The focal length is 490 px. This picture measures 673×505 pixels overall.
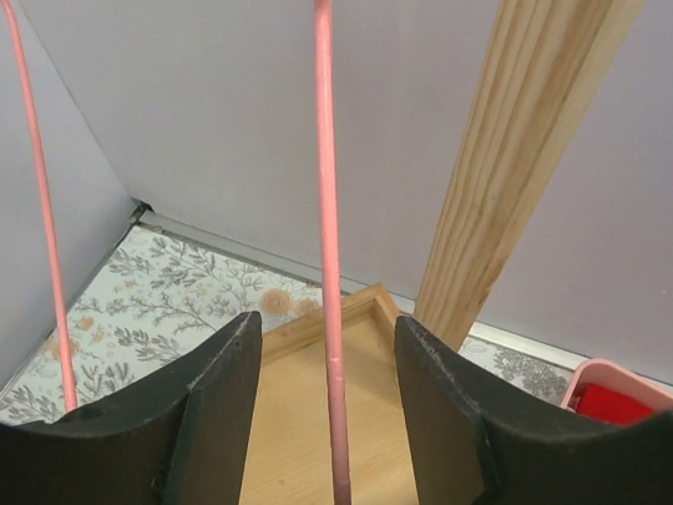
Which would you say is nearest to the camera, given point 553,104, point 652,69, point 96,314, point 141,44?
point 553,104

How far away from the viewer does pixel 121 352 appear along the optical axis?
0.573 m

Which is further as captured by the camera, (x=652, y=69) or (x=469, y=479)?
(x=652, y=69)

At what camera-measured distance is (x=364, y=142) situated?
44.8cm

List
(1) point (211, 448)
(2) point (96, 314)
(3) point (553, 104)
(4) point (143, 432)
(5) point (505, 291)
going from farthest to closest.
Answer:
(2) point (96, 314), (5) point (505, 291), (3) point (553, 104), (1) point (211, 448), (4) point (143, 432)

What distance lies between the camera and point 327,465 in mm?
491

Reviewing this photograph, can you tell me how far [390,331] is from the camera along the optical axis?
1.805ft

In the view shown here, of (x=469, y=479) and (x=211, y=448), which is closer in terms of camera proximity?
(x=469, y=479)

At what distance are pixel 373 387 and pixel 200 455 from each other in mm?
472

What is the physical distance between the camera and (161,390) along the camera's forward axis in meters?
0.087

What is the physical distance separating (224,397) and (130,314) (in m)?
0.552

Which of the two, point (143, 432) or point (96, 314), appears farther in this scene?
point (96, 314)

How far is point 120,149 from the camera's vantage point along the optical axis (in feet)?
2.030

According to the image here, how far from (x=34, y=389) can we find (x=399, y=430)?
0.417 m

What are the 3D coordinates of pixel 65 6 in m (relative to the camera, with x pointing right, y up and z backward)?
(-0.254, 0.230, -0.458)

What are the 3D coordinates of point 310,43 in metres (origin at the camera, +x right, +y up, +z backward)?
(-0.020, 0.165, -0.390)

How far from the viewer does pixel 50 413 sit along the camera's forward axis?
0.531 meters

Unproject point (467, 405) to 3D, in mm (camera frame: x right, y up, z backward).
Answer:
(21, -25, -79)

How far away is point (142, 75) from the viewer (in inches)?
19.36

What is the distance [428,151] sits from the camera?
0.429m

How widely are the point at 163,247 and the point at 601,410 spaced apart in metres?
0.553

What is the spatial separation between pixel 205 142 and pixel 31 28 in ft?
0.662

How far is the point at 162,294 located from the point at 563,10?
0.560 metres
